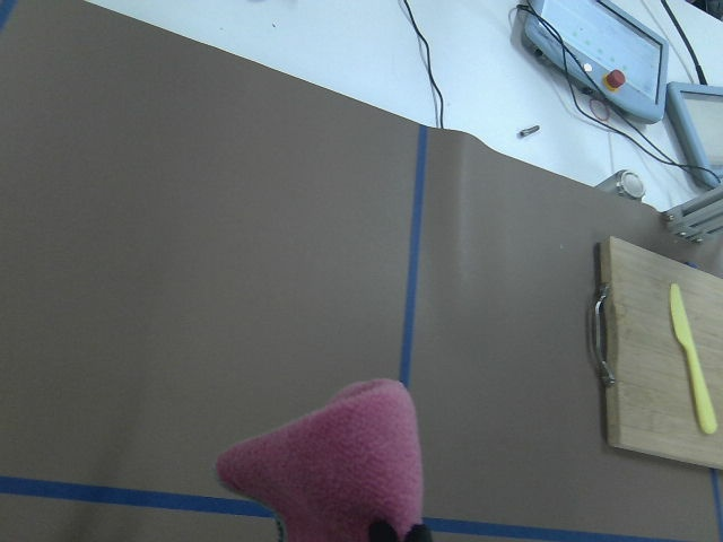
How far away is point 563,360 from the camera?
1.814 ft

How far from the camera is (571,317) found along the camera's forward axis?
0.577 m

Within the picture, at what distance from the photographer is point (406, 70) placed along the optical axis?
752 mm

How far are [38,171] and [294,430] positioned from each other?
358 mm

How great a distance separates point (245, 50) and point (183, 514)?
1.732 ft

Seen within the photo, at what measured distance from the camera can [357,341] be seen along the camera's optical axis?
1.533 feet

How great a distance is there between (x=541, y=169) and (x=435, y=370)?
0.987ft

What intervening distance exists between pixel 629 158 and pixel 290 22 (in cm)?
59.8

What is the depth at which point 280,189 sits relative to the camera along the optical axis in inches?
19.18

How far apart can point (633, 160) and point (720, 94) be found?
1.035 feet

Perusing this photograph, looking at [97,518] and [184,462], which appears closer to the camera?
[97,518]

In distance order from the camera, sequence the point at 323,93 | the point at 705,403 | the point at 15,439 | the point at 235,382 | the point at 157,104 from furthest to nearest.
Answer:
the point at 705,403 → the point at 323,93 → the point at 157,104 → the point at 235,382 → the point at 15,439

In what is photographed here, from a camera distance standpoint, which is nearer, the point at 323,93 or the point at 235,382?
the point at 235,382

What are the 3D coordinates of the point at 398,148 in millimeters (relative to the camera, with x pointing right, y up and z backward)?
(38, 134, -559)

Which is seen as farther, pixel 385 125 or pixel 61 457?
pixel 385 125

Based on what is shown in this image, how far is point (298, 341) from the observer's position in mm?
446

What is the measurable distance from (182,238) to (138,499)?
0.654 ft

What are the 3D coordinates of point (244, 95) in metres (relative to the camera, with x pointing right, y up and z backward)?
(-0.113, 0.172, -0.505)

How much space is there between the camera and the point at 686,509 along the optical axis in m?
0.553

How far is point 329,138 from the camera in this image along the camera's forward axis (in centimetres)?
52.7

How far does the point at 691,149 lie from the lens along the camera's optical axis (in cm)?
93.6

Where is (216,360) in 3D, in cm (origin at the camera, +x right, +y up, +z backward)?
(-11.5, -6.8, -41.4)

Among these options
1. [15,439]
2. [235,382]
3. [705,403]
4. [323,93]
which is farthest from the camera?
[705,403]
